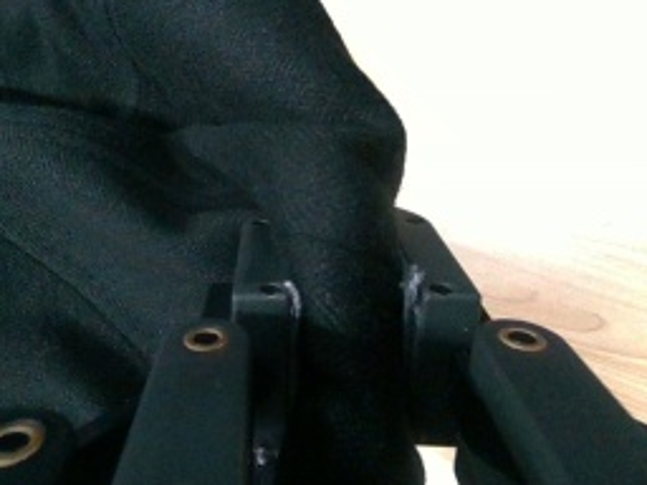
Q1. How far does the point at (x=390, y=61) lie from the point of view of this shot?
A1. 47 centimetres

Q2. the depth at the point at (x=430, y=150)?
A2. 43 centimetres

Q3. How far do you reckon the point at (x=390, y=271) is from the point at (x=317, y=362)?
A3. 2 centimetres

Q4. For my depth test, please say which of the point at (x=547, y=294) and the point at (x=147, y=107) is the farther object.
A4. The point at (x=547, y=294)

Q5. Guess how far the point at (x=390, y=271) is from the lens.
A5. 9 centimetres

